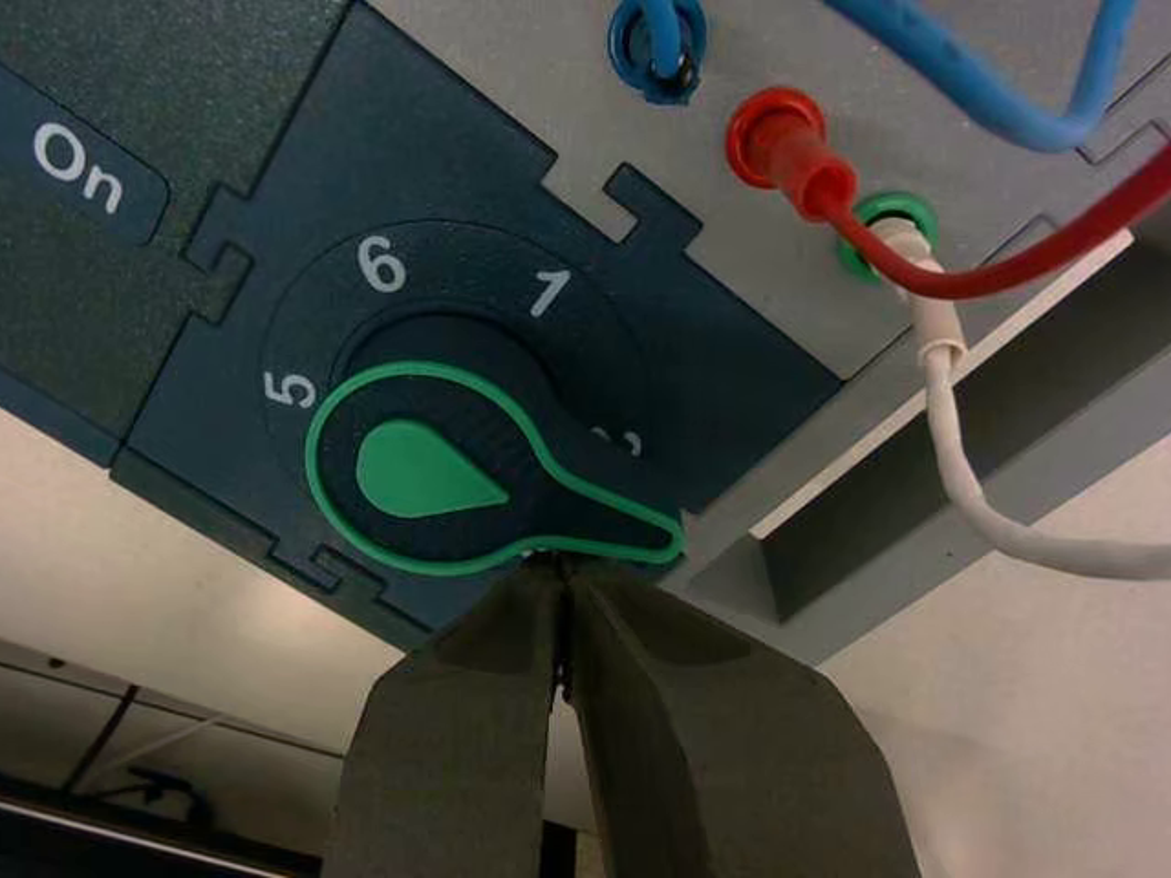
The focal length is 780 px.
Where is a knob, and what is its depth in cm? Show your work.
Pixel: (445, 471)
Endpoints: (402, 568), (562, 407)
Apparent span = sqrt((562 - 402)^2 + (568 - 407)^2) = 227 px
True span ≈ 3.9 cm
Distance = focal length * true span / apparent span = 780 * 3.9 / 227 = 13.4 cm
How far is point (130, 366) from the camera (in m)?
0.15
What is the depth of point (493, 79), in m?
0.11
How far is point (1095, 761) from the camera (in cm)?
29.0
